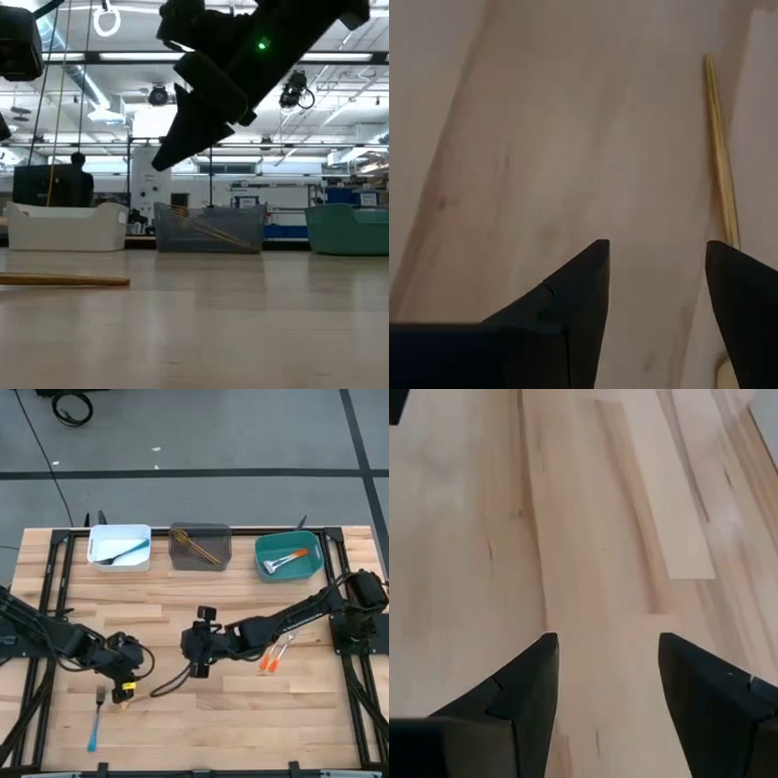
gripper tip distance to the slim gold utensil near (722,185) = 0.092 m.
